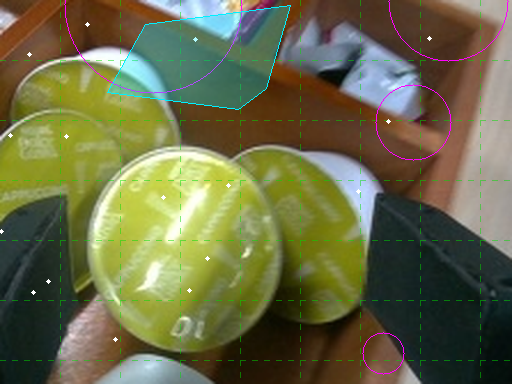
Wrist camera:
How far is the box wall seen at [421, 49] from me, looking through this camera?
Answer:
0.195 meters
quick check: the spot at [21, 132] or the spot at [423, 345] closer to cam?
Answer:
the spot at [423, 345]
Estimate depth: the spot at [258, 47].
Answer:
0.156 meters
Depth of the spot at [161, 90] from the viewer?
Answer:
0.159 meters
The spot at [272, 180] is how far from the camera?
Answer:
0.142 meters
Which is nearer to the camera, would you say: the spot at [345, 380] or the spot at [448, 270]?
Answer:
the spot at [448, 270]
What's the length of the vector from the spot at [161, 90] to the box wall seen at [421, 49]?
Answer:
0.099 meters
